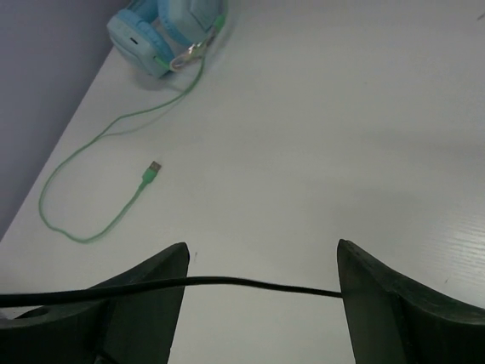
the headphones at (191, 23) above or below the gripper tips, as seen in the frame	above
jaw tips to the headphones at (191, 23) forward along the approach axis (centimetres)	40.6
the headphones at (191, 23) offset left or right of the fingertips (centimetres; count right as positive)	-10.5
